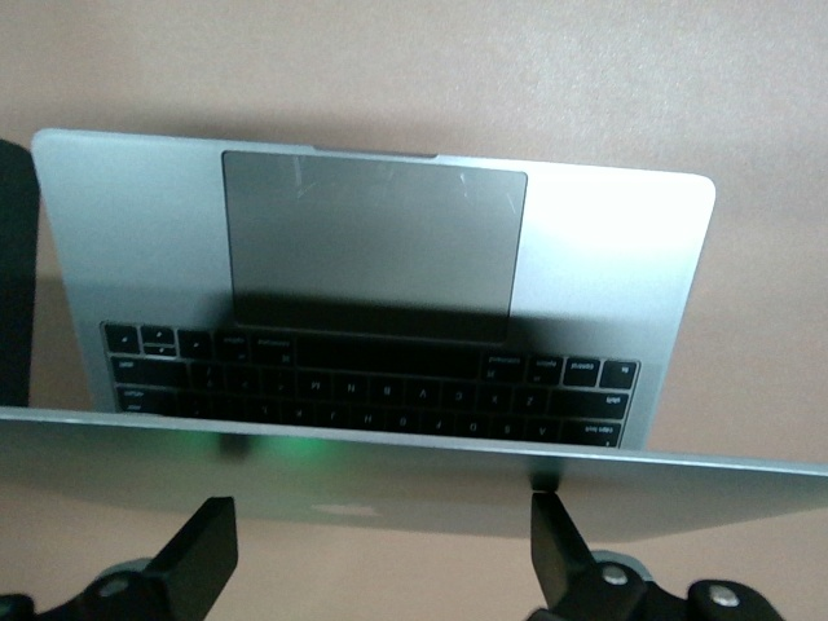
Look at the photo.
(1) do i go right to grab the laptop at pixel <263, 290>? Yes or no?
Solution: No.
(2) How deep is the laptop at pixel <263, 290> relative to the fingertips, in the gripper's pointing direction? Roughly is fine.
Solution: 3 inches in the pointing direction.
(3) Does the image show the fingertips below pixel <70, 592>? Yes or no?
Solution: No.
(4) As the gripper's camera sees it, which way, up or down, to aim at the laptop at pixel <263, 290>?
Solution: Up in the wrist-cam view.
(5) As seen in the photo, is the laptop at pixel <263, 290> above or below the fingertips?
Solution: In the photo, the laptop at pixel <263, 290> is above the fingertips.
